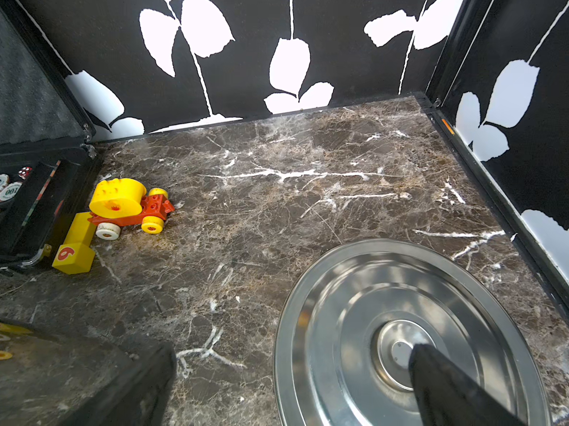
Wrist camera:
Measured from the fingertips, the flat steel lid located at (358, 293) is 208mm away.
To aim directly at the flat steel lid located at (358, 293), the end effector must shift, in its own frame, down.
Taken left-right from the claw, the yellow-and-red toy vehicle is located 226mm left.
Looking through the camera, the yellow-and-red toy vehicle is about 325mm away.
